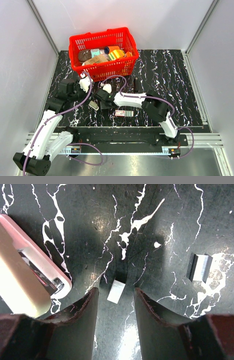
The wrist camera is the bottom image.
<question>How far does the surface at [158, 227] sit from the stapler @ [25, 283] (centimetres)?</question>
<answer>About 12.3 centimetres, straight-line.</answer>
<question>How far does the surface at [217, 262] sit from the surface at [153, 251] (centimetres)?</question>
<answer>About 6.1 centimetres, straight-line.</answer>
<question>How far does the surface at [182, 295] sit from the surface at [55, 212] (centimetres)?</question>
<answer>About 15.3 centimetres, straight-line.</answer>
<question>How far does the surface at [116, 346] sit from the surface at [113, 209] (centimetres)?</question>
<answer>About 16.4 centimetres, straight-line.</answer>
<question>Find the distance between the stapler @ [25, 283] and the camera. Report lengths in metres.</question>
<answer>Its depth is about 0.113 metres.</answer>
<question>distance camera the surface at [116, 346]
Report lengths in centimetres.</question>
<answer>Close to 18.6 centimetres.</answer>
